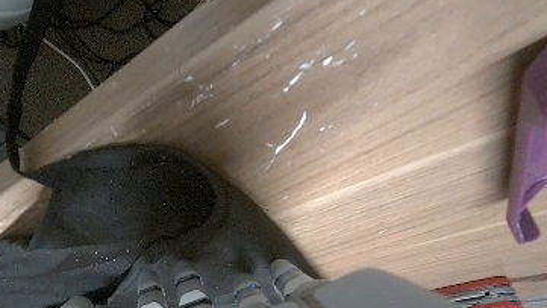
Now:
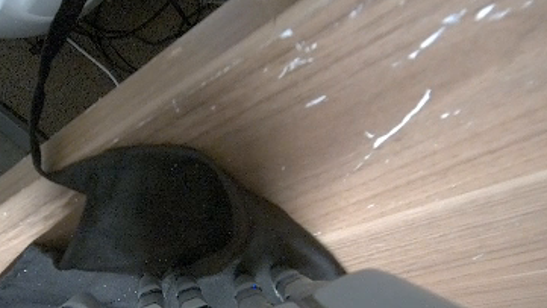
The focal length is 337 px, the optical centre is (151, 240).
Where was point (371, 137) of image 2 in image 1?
[272, 146]
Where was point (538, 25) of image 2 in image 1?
[368, 68]
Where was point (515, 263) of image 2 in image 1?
[413, 234]
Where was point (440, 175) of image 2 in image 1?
[332, 171]
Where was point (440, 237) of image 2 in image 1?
[347, 218]
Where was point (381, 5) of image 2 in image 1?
[254, 58]
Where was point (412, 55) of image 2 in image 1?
[286, 89]
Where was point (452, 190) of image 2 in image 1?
[345, 182]
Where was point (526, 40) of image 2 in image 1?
[363, 77]
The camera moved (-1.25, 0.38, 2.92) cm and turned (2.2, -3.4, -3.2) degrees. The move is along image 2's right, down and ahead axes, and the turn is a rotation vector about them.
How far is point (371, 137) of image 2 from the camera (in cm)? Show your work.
In image 1: (272, 146)
Lens distortion: small, but non-square pixels can throw off triangulation
Estimated depth ≈ 11.6 cm
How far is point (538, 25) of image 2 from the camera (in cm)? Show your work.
In image 1: (368, 68)
Lens distortion: small, but non-square pixels can throw off triangulation
Estimated depth ≈ 8.5 cm
